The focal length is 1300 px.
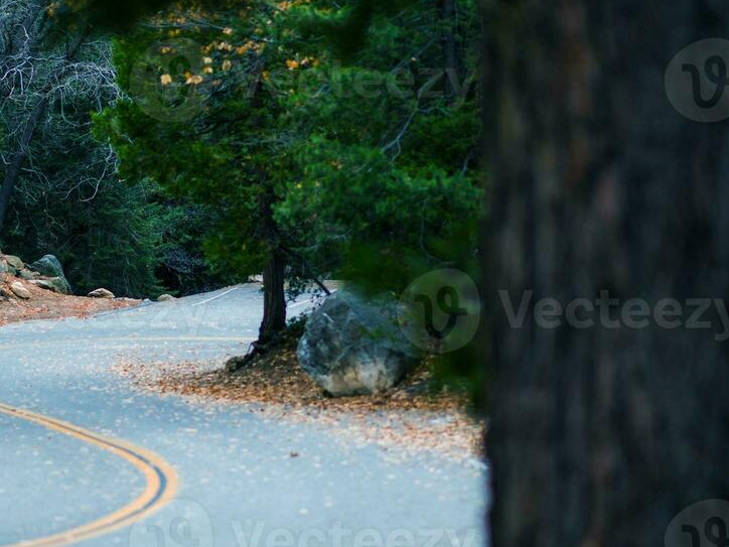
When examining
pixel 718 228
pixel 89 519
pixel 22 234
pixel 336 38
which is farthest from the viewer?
pixel 22 234

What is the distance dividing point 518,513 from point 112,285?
49.6m

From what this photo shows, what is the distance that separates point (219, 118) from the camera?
866 inches

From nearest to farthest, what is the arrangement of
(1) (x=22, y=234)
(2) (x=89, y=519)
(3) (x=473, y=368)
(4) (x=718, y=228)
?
(4) (x=718, y=228)
(3) (x=473, y=368)
(2) (x=89, y=519)
(1) (x=22, y=234)

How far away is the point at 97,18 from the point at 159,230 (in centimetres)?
4473

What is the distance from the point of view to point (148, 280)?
172 ft

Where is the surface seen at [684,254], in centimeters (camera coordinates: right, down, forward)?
(80, -5, 338)

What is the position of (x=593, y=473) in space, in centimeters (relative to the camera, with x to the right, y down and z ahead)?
(58, 51, 334)

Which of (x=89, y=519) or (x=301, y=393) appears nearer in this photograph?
(x=89, y=519)

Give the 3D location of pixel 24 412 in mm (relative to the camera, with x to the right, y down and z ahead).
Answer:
(-5047, 2060, 18848)

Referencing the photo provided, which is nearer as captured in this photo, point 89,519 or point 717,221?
point 717,221

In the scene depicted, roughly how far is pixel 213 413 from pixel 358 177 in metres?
5.01

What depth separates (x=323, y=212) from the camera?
1703 cm

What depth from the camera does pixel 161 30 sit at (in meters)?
20.7

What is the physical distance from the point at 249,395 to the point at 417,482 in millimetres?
7966

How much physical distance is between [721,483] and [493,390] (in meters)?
0.62

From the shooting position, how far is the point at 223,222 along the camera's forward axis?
76.4 ft

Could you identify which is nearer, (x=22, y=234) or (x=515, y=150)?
(x=515, y=150)

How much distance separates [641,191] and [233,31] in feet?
59.0

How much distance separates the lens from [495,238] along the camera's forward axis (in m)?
3.54

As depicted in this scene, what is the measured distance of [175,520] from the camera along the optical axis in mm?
11791

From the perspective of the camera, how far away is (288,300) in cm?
3010

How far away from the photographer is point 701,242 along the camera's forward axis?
3377mm
